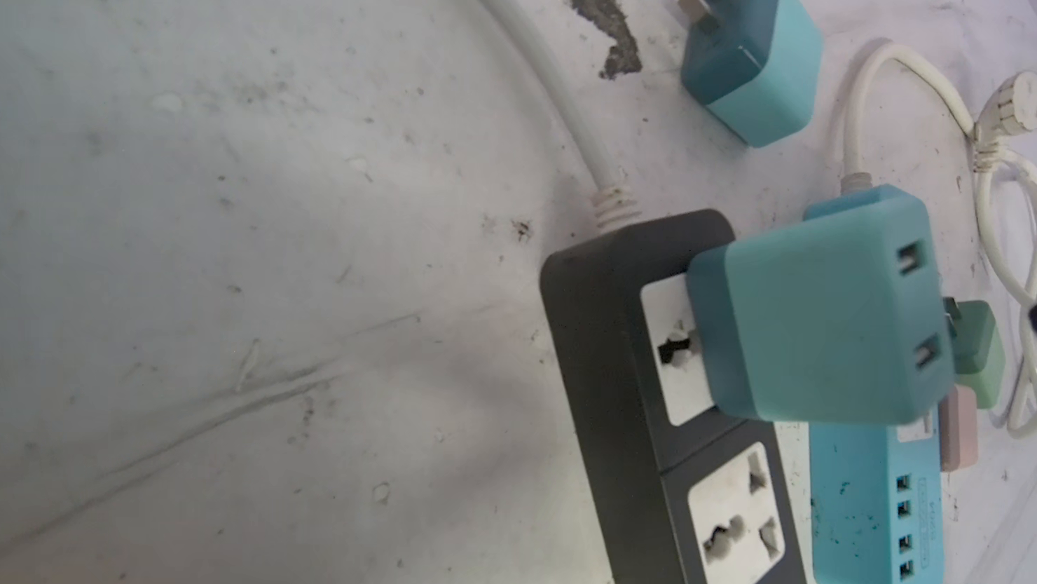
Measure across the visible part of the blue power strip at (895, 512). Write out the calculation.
Physical span ≈ 5.4 cm
Edge pixels: (811, 514), (941, 511)
Apparent span = √((941 - 811)² + (514 - 511)²) = 130 px
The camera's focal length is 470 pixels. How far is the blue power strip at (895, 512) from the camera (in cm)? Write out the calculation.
Depth = focal length · physical span / apparent span = 470 · 5.4 / 130 = 19.5 cm
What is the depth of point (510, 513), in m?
0.126
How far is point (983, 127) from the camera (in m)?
0.315
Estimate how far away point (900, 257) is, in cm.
9.0
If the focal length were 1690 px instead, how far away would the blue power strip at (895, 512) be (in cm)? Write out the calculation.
Depth = focal length · physical span / apparent span = 1690 · 5.4 / 130 = 70.2 cm
